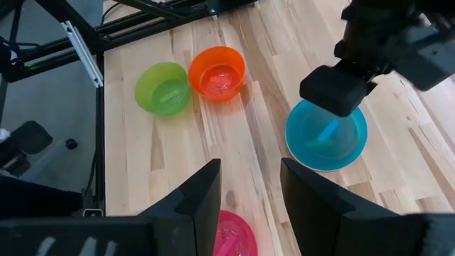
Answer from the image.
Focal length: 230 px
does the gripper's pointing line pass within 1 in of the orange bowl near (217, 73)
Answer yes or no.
no
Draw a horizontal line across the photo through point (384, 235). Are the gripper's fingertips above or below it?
above
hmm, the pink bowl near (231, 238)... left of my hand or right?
left
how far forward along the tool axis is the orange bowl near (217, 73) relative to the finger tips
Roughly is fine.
roughly 42 cm
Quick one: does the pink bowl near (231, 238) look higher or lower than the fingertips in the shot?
lower
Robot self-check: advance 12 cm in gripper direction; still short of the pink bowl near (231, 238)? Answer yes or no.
yes
